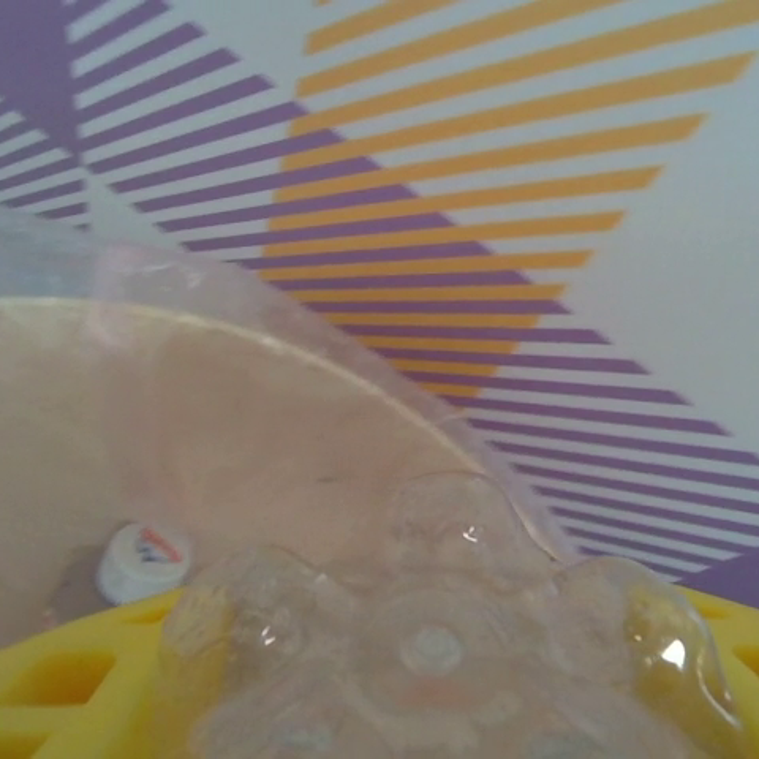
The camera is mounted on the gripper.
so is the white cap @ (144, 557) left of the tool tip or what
Yes

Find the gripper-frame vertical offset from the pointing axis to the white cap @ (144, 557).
Down 97 millimeters

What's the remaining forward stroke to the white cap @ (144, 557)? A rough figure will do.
119 millimeters

